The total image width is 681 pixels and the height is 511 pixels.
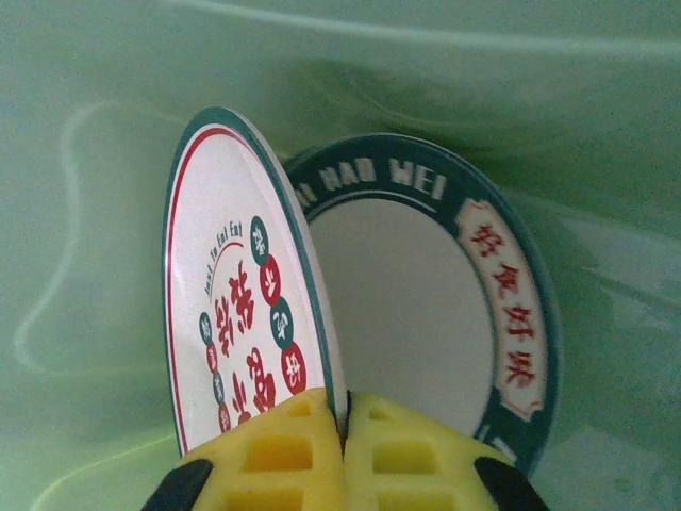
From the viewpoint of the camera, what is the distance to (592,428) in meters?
0.178

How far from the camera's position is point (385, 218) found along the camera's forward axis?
203mm

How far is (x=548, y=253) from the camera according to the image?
194 mm

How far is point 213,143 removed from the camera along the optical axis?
0.478 ft

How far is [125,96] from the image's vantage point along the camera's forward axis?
0.602ft

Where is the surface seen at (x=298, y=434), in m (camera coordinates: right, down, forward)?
(-0.006, 0.030, 0.071)

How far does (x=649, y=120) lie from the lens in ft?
0.570

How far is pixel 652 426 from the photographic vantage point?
16.5 centimetres

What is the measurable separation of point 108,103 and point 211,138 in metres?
0.072

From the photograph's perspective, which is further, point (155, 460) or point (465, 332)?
point (155, 460)

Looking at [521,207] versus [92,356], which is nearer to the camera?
[521,207]

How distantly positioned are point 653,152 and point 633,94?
0.028m

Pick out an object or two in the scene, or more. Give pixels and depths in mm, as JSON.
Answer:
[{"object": "round white dark-rimmed plate", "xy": [426, 309], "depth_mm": 188}, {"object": "small round white dotted plate", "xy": [239, 319], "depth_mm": 154}]

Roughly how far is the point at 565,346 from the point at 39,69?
248mm

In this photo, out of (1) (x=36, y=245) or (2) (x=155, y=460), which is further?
(2) (x=155, y=460)

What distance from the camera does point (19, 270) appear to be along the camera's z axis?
19.2cm

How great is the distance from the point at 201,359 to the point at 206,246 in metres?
0.055

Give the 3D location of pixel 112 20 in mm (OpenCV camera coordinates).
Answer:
(-86, -91, 160)
